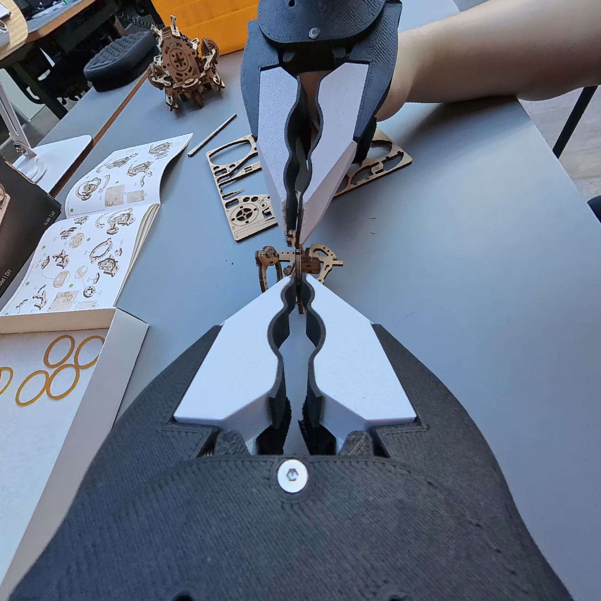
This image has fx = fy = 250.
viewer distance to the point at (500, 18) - 20 centimetres
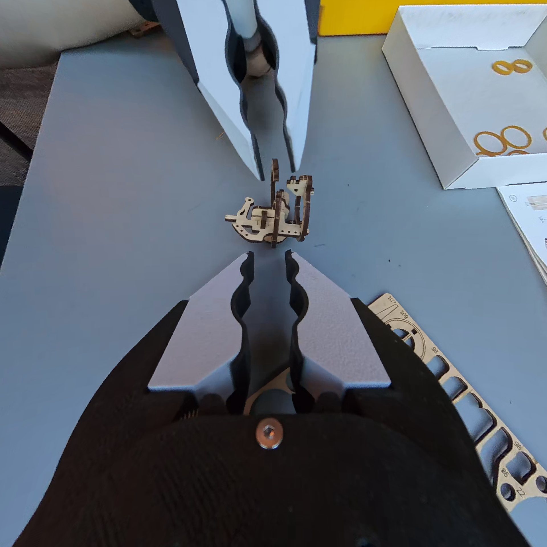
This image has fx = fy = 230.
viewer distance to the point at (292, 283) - 11 centimetres
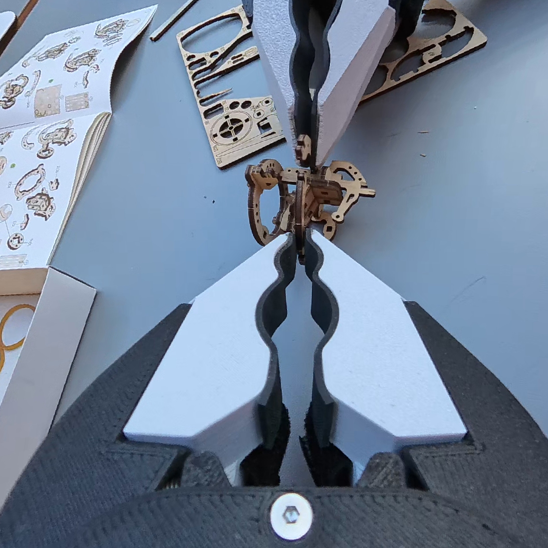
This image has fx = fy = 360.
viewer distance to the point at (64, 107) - 31 centimetres
